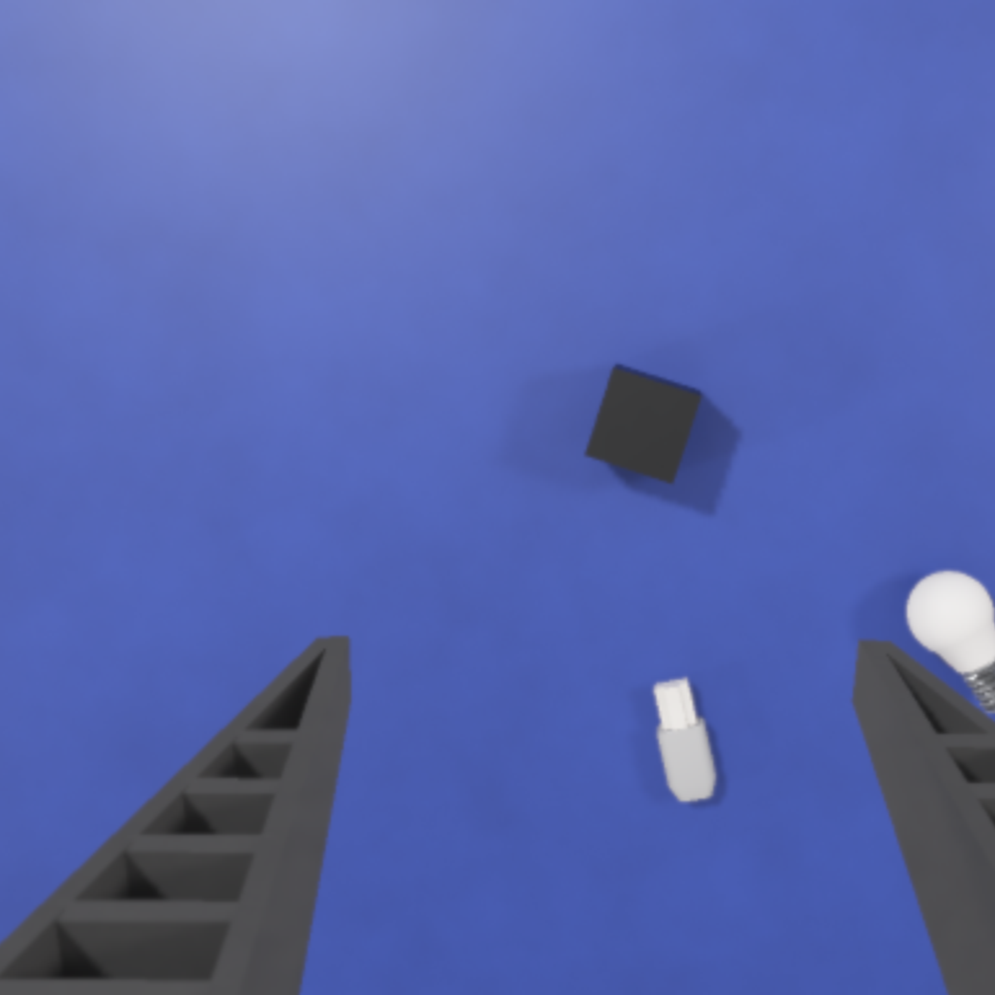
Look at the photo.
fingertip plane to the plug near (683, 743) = 266 millimetres.
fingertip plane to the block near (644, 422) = 281 millimetres.
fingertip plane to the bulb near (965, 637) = 254 millimetres.
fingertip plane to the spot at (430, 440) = 316 millimetres.
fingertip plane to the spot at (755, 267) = 321 millimetres.
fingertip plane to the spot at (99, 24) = 371 millimetres.
